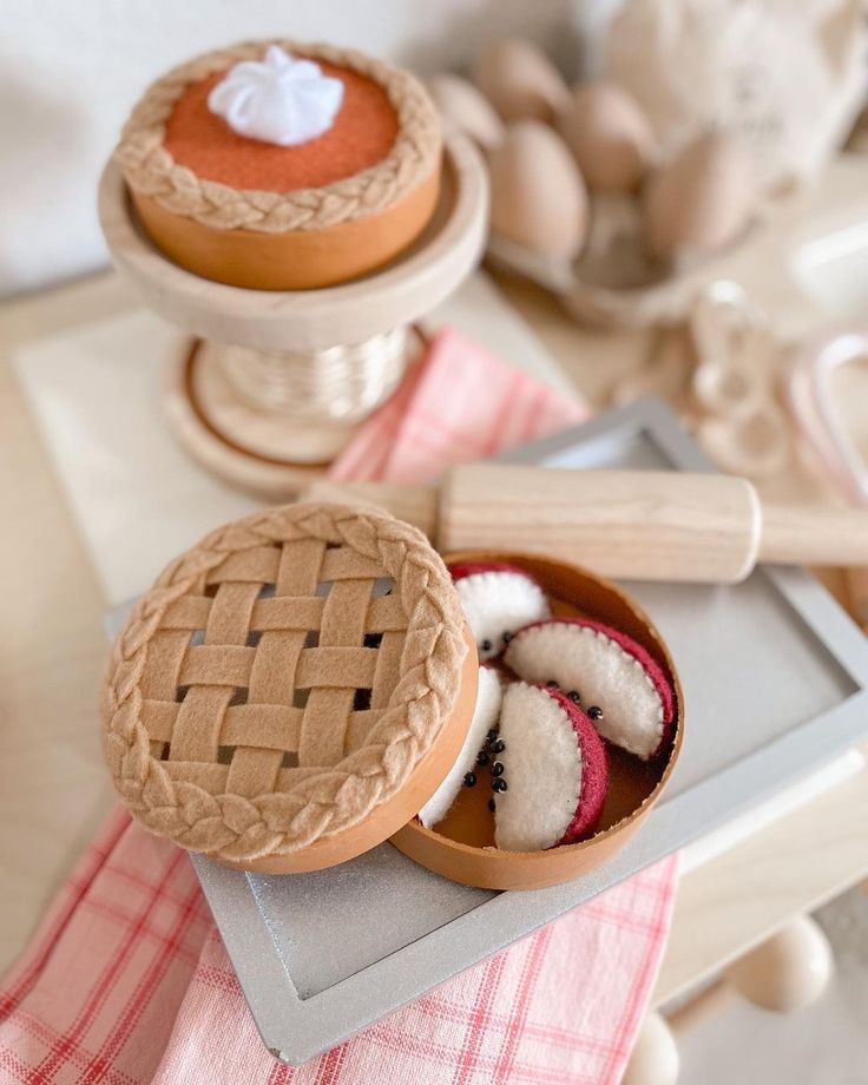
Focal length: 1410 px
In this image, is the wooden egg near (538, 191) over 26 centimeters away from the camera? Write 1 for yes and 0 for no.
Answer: 1
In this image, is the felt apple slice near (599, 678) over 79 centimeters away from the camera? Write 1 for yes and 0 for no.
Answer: 0
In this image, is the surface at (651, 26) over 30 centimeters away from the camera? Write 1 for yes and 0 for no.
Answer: 1
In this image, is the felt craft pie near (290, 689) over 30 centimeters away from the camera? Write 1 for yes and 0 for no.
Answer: 1
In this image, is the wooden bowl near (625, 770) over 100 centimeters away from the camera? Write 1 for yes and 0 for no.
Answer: 0
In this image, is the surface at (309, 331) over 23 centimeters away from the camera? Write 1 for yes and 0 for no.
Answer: 1
